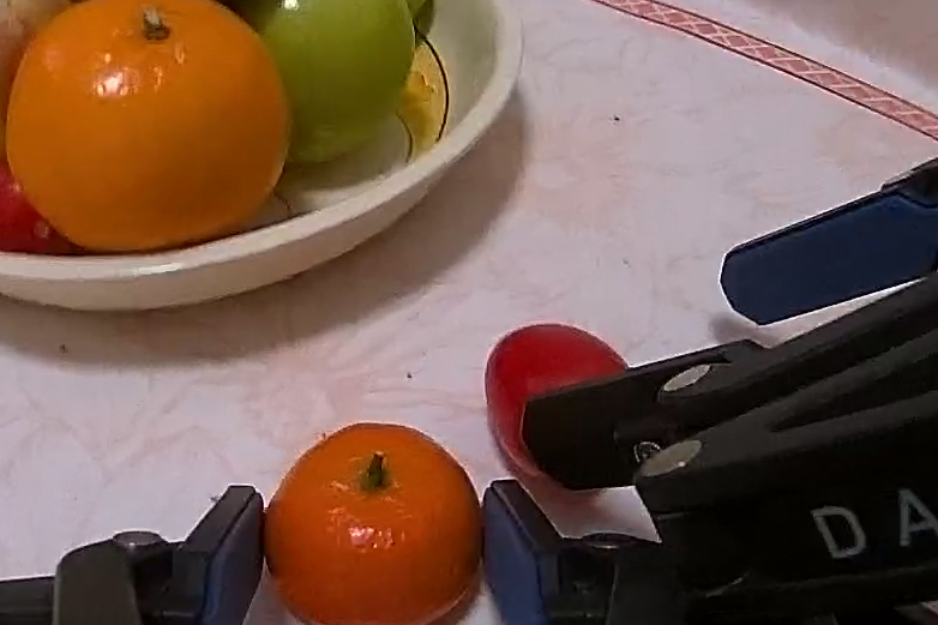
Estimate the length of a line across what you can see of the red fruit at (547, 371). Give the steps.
Real span ≈ 2.8 cm
Edge pixels: (494, 435), (582, 330)
Span in the image = √((582 - 494)² + (435 - 330)²) = 137 px
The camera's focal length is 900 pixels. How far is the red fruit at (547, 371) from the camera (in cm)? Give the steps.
Depth = focal length × real span / span in the image = 900 × 2.8 / 137 = 18.4 cm
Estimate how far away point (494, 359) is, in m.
0.18
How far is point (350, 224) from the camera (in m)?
0.19
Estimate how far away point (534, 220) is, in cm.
23.5
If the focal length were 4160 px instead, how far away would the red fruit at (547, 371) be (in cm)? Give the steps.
Depth = focal length × real span / span in the image = 4160 × 2.8 / 137 = 85.0 cm
